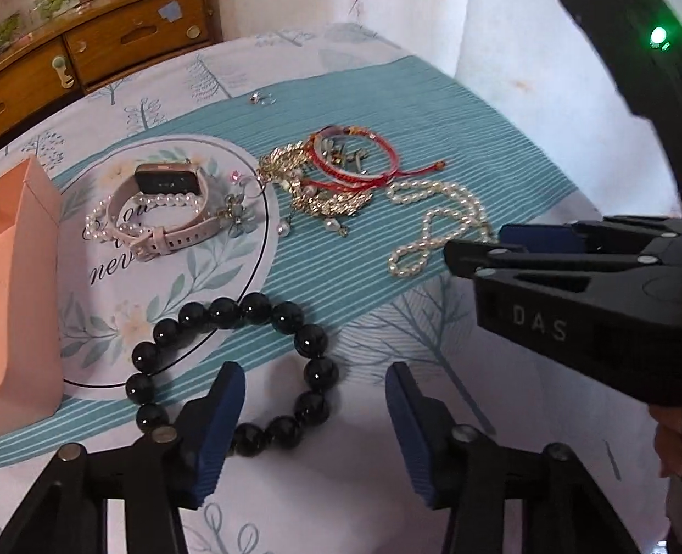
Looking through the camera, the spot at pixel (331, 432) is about 14 cm away.
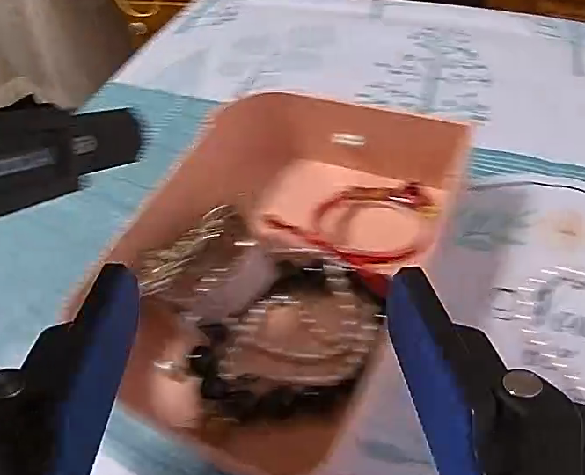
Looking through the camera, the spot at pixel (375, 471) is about 20 cm away.
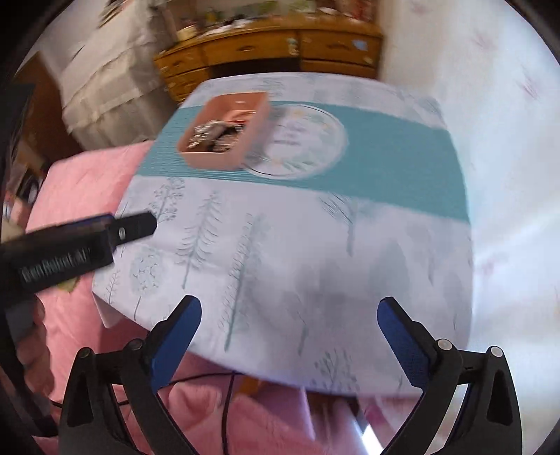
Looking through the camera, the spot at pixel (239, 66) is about 80 cm away.
